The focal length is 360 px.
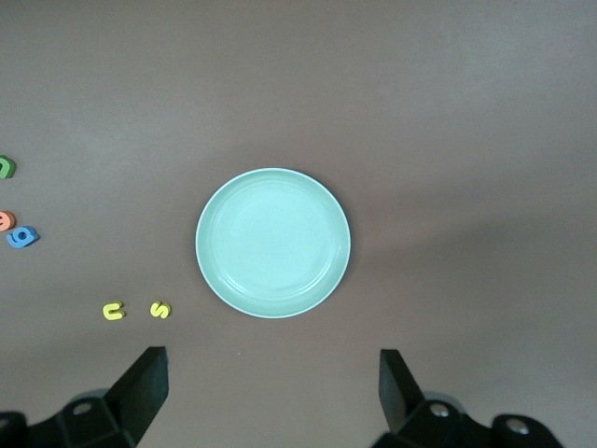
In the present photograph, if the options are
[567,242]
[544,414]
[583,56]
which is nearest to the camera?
[583,56]

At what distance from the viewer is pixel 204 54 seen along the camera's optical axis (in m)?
0.44

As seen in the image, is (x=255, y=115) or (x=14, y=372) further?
(x=14, y=372)

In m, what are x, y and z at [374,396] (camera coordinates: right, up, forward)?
(0.110, -0.256, 0.538)

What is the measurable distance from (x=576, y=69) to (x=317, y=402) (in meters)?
0.57

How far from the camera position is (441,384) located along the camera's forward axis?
53.6cm

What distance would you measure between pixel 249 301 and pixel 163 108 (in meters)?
0.27

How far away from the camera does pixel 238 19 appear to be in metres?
0.43

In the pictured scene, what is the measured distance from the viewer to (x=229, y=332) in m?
0.51

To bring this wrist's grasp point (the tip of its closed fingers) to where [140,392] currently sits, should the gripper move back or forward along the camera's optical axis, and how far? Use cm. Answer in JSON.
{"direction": "back", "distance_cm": 4.0}

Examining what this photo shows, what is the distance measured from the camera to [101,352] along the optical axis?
0.52 meters

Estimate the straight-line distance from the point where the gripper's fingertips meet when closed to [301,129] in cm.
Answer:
34.8

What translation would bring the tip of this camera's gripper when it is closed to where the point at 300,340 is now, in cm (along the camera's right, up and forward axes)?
(1.1, -10.5, 35.4)

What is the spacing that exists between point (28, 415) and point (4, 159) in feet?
1.24

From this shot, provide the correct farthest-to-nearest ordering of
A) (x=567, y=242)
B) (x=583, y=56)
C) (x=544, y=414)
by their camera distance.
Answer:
(x=544, y=414) → (x=567, y=242) → (x=583, y=56)

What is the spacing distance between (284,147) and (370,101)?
0.12 m

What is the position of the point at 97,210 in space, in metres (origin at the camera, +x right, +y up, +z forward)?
(-0.270, 0.020, 0.476)

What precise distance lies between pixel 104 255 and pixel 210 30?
12.75 inches

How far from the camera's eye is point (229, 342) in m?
0.52

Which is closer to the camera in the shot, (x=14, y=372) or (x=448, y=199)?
(x=448, y=199)

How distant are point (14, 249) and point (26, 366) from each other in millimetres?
175

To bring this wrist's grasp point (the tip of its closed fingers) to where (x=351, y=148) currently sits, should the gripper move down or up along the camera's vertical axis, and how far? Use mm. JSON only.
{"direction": "up", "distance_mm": 159}

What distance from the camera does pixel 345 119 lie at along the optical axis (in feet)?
1.51

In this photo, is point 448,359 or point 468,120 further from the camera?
point 448,359

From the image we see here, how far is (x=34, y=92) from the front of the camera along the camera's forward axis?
446mm

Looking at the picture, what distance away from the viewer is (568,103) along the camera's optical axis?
1.509 feet

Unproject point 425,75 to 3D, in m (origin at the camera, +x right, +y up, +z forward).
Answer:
(0.157, 0.189, 0.450)
